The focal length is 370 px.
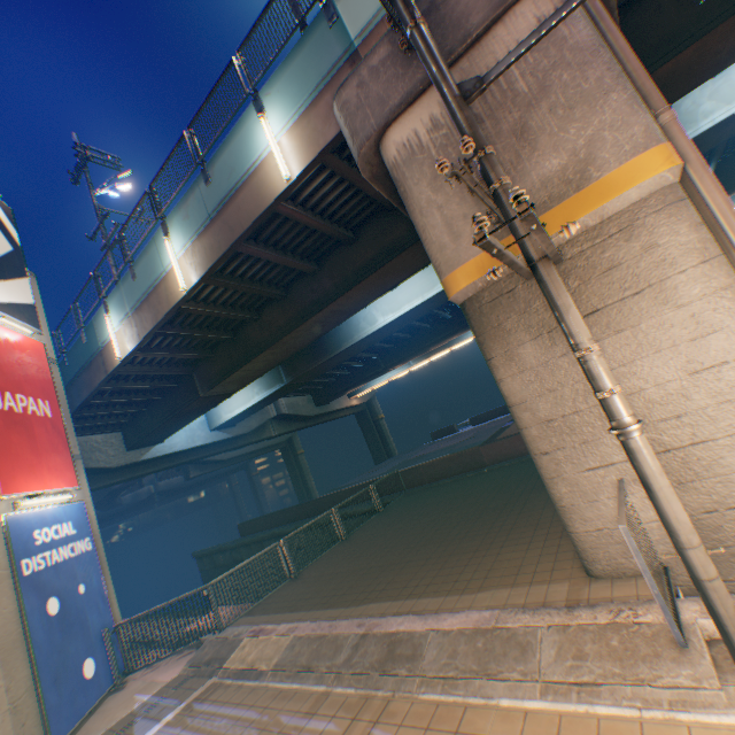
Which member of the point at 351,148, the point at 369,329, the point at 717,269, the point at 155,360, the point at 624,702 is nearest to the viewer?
the point at 624,702

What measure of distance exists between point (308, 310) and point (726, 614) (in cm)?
1210

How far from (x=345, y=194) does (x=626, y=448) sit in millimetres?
9322

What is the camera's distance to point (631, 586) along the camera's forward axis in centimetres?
471

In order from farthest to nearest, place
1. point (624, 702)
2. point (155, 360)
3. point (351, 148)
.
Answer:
point (155, 360)
point (351, 148)
point (624, 702)

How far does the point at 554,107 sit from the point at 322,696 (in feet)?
29.2

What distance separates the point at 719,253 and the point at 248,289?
11.5m

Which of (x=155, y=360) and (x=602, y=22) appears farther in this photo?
(x=155, y=360)

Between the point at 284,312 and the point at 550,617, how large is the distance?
1195cm

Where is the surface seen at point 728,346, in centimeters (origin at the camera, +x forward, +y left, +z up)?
(423, -416, 24)

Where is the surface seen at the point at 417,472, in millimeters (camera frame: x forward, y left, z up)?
(16984, -2309, -4856)

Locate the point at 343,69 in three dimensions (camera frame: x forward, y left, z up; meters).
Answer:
(7.66, 0.49, 6.21)

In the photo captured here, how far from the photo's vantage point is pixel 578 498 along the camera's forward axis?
5191 mm

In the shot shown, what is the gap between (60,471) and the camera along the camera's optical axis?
30.7 feet

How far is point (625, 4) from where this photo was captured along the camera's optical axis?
7.72m

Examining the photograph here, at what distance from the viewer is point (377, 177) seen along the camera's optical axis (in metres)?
7.22

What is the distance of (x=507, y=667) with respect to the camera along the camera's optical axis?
14.2ft

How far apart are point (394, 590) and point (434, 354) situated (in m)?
28.0

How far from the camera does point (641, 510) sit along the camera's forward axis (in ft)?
15.7

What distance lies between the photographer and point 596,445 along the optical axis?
5020 mm

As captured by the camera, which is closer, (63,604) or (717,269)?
(717,269)

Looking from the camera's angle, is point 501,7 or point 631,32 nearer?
point 501,7

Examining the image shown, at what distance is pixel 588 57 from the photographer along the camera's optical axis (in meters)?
4.77
